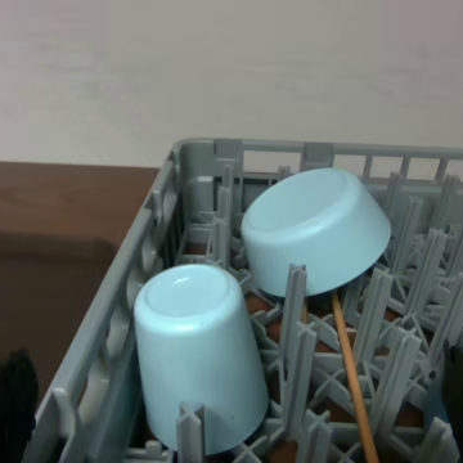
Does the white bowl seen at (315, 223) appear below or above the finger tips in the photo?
above
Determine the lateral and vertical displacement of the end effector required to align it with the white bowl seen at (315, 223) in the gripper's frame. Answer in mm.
56 mm right and 41 mm down
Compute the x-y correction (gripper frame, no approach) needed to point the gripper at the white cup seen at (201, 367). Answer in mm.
14 mm left and 73 mm down
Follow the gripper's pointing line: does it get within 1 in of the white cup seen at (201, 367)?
no
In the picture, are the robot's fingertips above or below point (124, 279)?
below
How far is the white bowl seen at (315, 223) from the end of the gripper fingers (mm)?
198 mm
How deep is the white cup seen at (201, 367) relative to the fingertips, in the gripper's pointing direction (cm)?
8.4 cm
